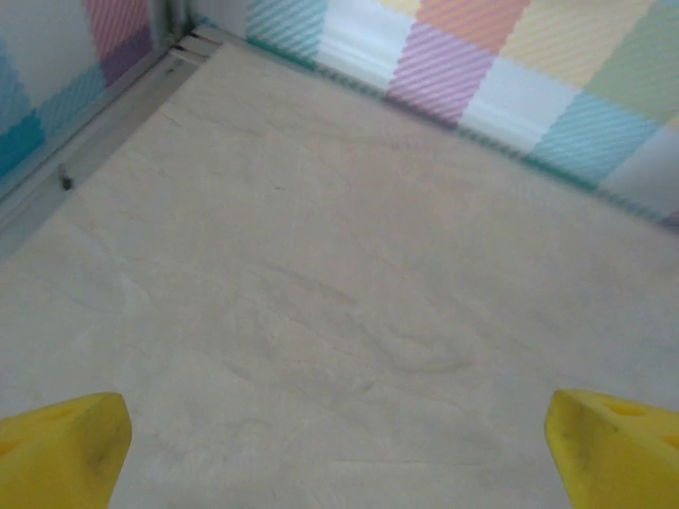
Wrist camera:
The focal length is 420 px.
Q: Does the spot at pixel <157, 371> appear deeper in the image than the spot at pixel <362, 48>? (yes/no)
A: no
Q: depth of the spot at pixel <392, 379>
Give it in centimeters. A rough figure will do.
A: 29 cm
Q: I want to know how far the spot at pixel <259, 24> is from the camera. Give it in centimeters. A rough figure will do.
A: 46 cm
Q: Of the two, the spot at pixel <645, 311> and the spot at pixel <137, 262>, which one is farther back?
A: the spot at pixel <645, 311>
